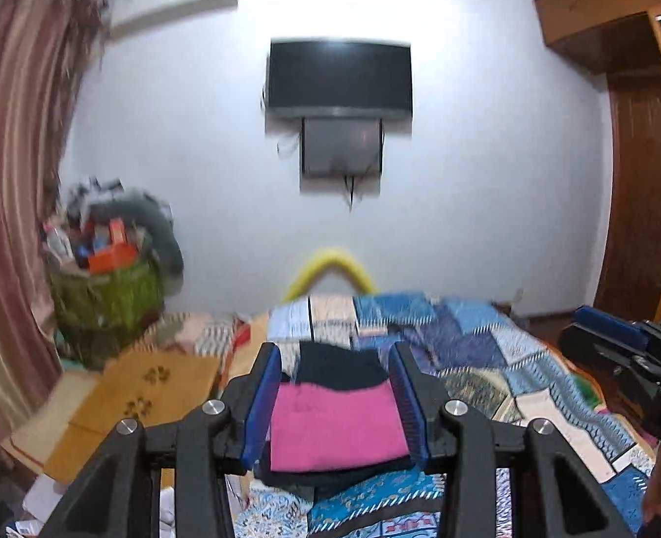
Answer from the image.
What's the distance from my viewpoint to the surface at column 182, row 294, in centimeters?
166.1 centimeters
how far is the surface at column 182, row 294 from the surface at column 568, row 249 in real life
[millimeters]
2669 millimeters
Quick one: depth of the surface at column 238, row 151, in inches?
57.4 inches
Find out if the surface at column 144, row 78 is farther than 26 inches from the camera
yes
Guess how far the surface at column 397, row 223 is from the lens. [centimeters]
161.1 centimeters
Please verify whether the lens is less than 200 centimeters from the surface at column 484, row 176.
yes
